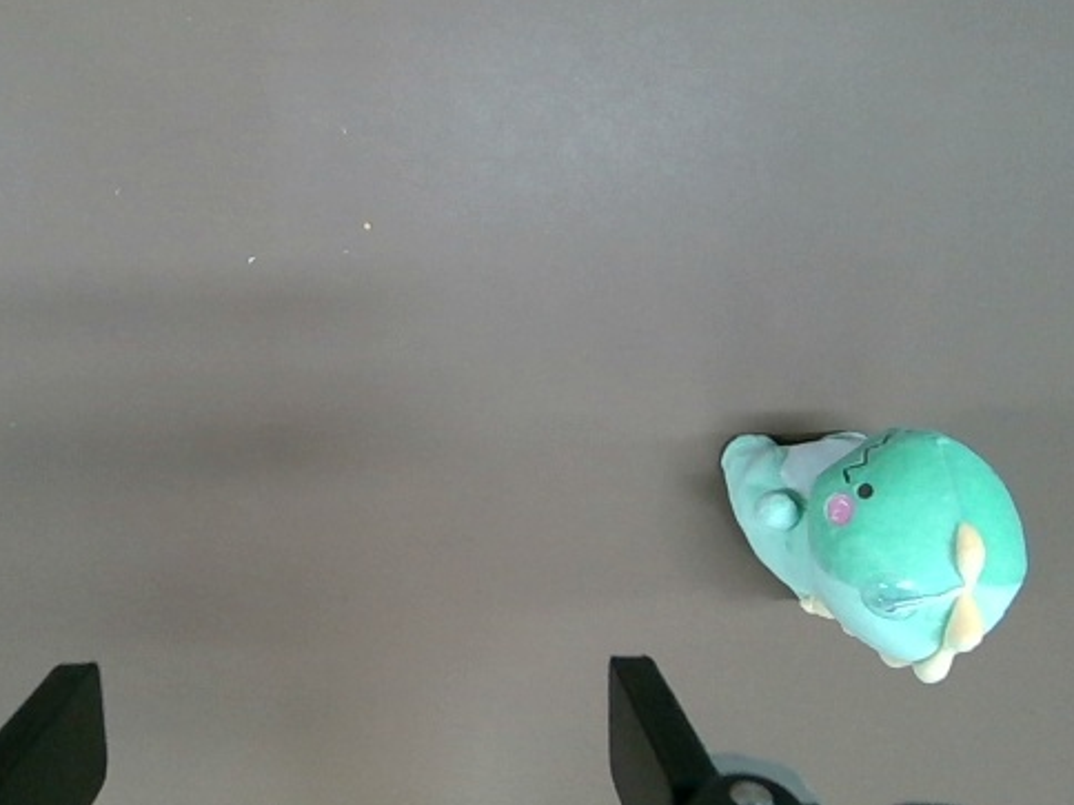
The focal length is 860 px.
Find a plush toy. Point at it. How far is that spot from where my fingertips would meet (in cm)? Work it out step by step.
Where the fingertips would meet: at (356, 675), depth ≈ 16.4 cm
Plush toy: at (893, 535), depth ≈ 43.4 cm
Ahead = object depth − fingertip depth = 43.4 − 16.4 = 27.0 cm
Right of the fingertips ≈ 25.5 cm
Down from the fingertips ≈ 2.8 cm
Distance = √(ahead² + right² + down²) = √(27.0² + 25.5² + 2.8²) = 37.2 cm
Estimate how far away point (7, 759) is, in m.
0.117
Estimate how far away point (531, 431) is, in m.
0.597
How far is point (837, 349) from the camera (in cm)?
58.3
